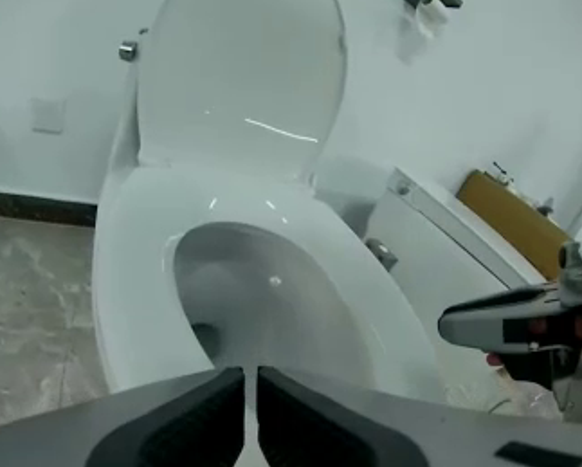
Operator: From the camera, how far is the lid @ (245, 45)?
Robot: 37.1 cm
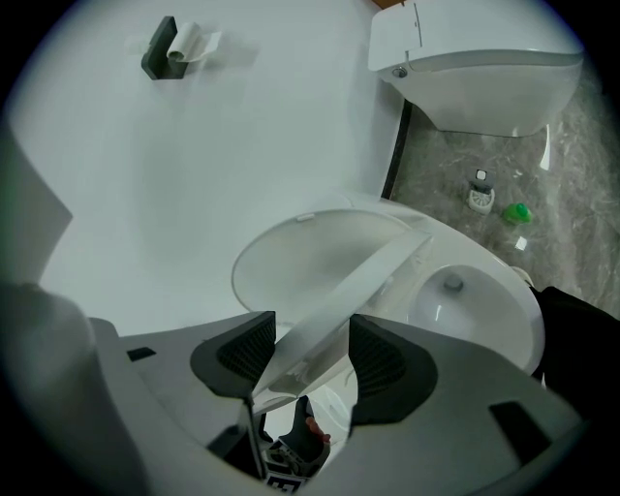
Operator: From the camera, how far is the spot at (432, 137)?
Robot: 51.6 cm
